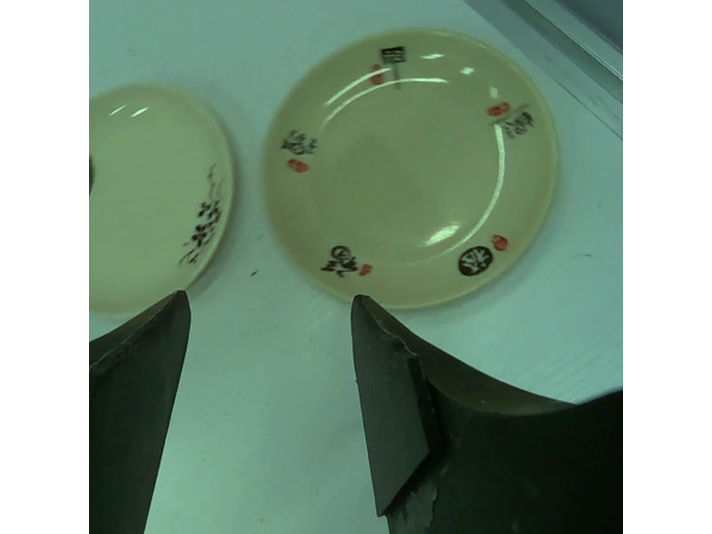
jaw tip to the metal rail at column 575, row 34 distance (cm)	23.9
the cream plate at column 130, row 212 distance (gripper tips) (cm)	18.6
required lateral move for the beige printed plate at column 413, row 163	right
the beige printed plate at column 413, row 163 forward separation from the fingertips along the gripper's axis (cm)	11.7
